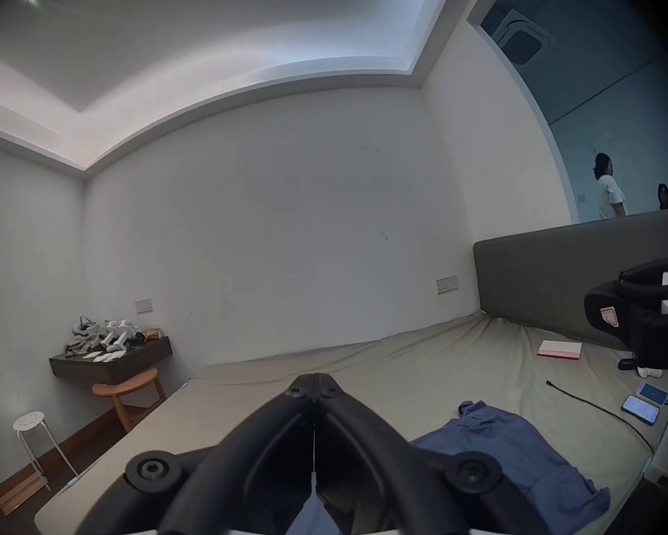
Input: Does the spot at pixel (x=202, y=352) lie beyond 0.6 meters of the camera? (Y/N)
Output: Y.
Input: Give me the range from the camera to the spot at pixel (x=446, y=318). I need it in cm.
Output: About 146.6 centimeters.
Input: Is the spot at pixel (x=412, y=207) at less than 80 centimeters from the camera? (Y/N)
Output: N.
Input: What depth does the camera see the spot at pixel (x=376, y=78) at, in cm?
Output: 137.5 centimeters, roughly.
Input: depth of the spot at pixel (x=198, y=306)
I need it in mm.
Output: 1350 millimeters or so.
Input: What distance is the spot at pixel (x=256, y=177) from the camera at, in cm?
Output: Somewhere near 139.4 centimeters.
